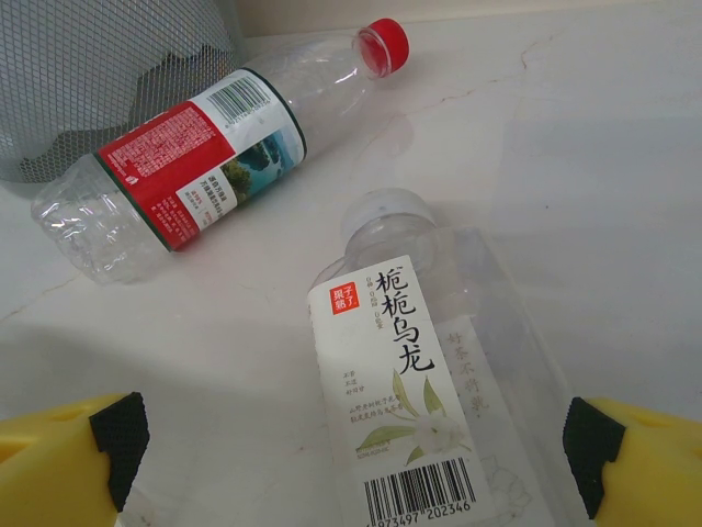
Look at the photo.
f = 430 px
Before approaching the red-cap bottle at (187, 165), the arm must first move 8.0 cm to the left and 2.2 cm up.
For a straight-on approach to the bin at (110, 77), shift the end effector 13.2 cm to the left and 5.8 cm up.
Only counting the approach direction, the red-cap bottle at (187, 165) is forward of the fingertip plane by 13.4 cm.
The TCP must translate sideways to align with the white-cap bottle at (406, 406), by 1.4 cm to the right.
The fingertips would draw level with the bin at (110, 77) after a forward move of 18.1 cm.
